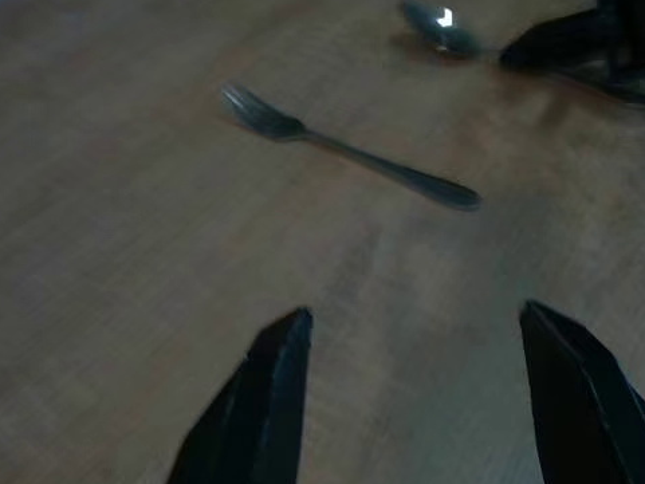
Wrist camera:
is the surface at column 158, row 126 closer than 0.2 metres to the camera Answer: No
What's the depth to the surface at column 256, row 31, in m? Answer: Close to 0.416 metres.
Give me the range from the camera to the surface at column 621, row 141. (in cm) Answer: Depth: 31.5 centimetres.
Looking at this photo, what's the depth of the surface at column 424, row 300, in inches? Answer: It's about 9.8 inches away.
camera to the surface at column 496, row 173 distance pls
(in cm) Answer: I'd estimate 30.2 centimetres.
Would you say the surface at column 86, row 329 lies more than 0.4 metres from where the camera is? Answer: No
